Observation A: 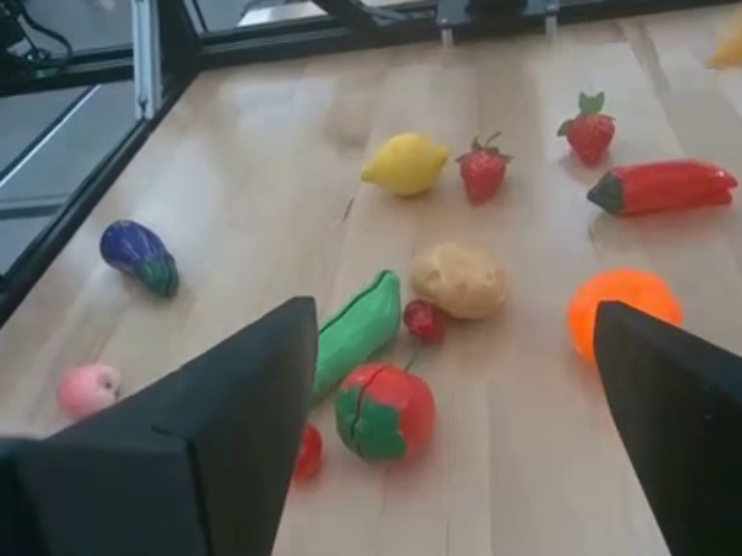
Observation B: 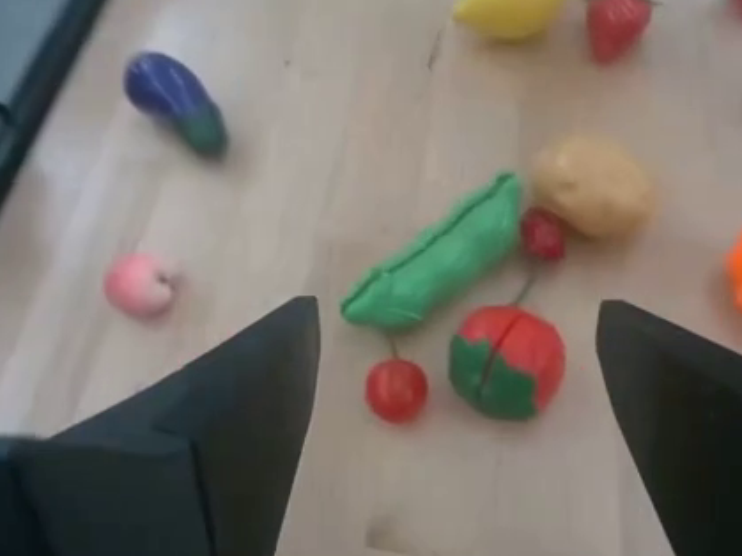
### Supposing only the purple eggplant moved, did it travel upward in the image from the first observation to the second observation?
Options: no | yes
yes

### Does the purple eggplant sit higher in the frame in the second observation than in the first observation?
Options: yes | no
yes

